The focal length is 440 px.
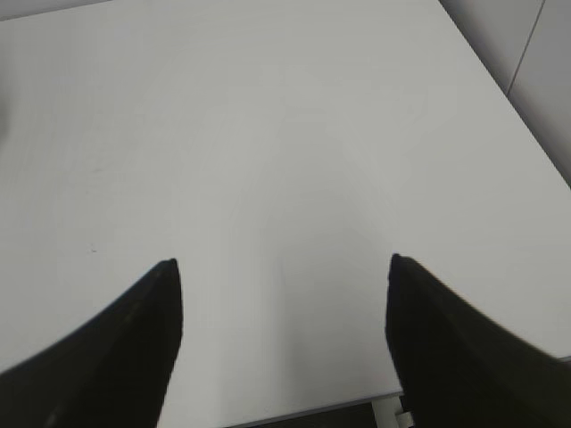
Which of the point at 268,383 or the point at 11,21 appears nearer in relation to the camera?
the point at 268,383

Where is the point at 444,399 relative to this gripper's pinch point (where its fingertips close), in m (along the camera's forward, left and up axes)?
(-0.037, -0.031, -0.013)

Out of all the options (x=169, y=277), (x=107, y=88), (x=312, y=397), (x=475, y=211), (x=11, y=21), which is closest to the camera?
(x=169, y=277)

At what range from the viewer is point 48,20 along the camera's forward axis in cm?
61.8

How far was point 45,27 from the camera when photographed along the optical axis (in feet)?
1.994

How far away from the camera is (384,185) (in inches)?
15.89

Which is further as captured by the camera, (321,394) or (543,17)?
(543,17)

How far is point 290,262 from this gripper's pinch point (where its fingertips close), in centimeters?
24.7

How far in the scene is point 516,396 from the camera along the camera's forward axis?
0.203ft

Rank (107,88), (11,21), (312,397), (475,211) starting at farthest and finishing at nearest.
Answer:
(11,21) → (107,88) → (475,211) → (312,397)

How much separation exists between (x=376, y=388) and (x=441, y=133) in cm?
25.2

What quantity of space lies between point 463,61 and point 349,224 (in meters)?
0.253

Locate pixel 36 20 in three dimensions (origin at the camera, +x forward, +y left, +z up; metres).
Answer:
(0.619, 0.353, 0.248)

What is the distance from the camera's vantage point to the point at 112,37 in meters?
0.580

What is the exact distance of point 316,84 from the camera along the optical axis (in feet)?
1.618

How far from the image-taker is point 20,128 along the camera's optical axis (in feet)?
1.619

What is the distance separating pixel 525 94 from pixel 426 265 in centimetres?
23.2

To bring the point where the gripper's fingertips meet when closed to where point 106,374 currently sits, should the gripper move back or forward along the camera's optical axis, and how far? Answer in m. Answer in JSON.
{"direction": "back", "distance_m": 0.048}

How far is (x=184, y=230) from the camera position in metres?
0.394

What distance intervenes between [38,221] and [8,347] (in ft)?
0.389

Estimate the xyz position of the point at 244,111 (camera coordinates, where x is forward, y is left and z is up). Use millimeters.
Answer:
(479, 48, 95)

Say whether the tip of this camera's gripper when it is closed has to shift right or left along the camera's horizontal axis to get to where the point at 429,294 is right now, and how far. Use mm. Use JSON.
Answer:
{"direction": "right", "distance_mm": 32}

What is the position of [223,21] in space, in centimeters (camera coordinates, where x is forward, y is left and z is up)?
(58.0, 8.5, 23.2)

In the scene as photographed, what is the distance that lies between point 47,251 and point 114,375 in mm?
367

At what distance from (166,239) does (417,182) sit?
0.233 m

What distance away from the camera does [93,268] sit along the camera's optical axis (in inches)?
14.95

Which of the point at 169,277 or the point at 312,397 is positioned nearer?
the point at 169,277
